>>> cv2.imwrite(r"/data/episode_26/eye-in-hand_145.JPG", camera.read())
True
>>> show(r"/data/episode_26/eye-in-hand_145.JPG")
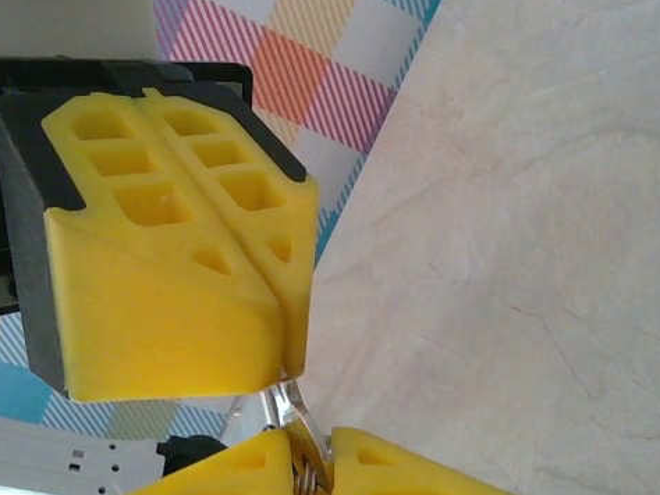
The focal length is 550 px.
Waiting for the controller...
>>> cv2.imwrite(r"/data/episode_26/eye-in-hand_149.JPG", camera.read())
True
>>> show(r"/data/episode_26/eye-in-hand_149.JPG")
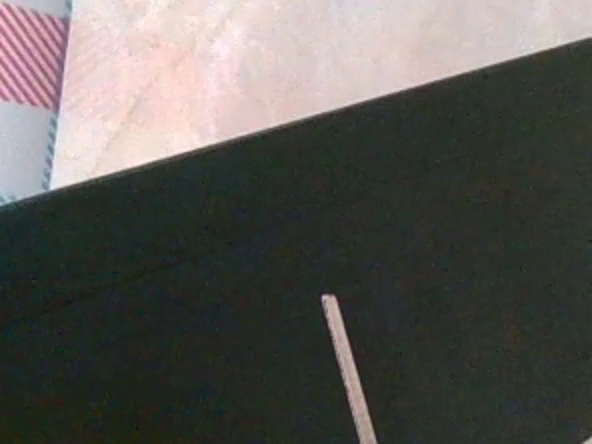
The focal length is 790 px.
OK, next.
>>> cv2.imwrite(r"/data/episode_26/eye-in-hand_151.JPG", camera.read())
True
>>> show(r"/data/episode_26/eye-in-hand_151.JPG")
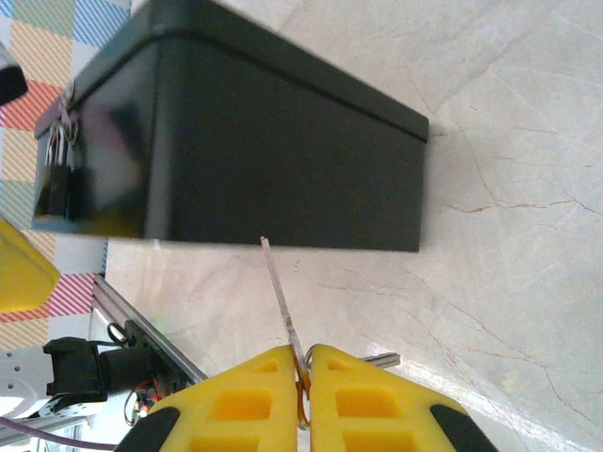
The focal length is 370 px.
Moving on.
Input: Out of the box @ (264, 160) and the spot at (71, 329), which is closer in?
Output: The box @ (264, 160) is the nearer one.
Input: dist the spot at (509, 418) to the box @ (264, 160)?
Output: Somewhere around 19.3 cm.
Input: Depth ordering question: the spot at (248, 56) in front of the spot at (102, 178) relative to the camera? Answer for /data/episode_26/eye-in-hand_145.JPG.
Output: no
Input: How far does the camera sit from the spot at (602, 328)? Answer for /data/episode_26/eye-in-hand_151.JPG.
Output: Around 17.4 cm.
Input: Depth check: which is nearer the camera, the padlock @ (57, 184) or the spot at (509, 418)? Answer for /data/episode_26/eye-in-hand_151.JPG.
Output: The padlock @ (57, 184) is the nearer one.
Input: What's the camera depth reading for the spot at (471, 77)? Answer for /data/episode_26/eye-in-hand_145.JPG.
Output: It's 49.8 cm away.
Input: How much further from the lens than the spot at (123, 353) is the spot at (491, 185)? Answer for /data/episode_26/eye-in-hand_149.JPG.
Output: Close to 3.8 cm.
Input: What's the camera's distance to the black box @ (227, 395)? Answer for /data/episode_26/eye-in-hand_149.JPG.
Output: 12.6 cm from the camera.
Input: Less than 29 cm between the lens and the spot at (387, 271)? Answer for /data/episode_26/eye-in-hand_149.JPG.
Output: yes
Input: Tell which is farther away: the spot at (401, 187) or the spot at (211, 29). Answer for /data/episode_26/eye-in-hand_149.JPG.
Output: The spot at (211, 29) sits farther back.
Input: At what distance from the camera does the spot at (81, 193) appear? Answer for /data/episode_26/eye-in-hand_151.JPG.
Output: I'd estimate 16.6 cm.
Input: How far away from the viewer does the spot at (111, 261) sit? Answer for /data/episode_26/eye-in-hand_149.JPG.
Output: It's 12.0 cm away.
